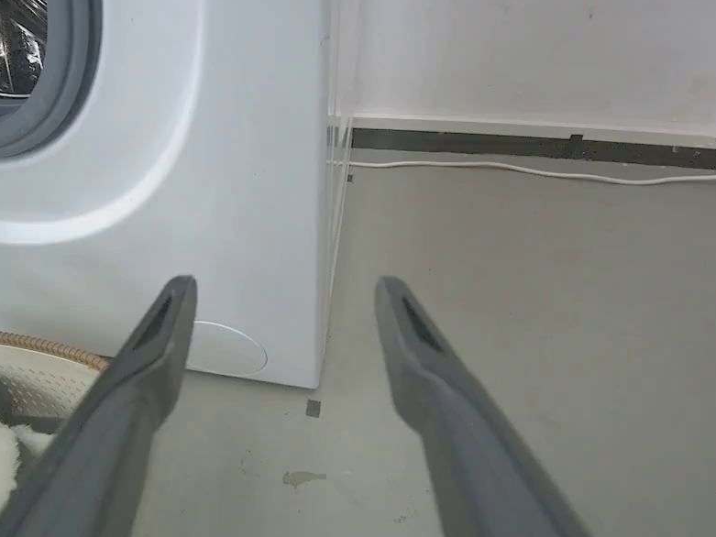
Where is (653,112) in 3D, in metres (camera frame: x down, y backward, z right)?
(-0.258, -0.816, 0.479)

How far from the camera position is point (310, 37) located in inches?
8.92

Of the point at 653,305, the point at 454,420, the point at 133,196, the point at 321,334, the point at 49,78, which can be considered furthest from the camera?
the point at 653,305

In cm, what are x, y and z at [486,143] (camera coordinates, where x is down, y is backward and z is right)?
(-22.8, -86.3, 22.8)

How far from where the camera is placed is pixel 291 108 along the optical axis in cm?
25.6

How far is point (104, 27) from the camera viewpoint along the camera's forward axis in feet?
0.80

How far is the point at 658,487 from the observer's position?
20.36 inches

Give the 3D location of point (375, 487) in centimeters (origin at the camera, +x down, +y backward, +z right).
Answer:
(23.4, -48.7, 1.7)

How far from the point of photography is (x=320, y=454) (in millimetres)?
502

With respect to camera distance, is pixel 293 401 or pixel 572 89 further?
pixel 572 89

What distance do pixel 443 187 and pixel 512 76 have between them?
0.673ft

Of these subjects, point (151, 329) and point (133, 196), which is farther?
point (133, 196)

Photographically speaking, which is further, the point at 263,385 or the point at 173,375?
the point at 263,385

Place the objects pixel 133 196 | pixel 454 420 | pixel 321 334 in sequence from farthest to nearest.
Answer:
pixel 321 334 → pixel 133 196 → pixel 454 420

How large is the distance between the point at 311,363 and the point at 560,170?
2.042 feet

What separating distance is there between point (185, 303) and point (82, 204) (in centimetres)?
32.4

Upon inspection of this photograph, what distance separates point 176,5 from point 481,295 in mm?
549

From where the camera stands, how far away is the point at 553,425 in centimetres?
55.3

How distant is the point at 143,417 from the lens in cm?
7.1

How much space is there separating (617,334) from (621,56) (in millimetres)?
432

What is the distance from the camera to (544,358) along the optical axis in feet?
2.00

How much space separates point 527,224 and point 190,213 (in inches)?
23.65

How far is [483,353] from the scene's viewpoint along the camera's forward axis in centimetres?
61.1
